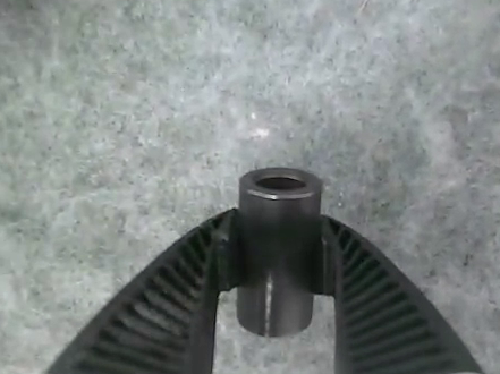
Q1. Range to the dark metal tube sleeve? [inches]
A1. 4.5 inches from the camera.

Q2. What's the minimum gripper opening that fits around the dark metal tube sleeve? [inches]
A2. That'd be about 0.6 inches.

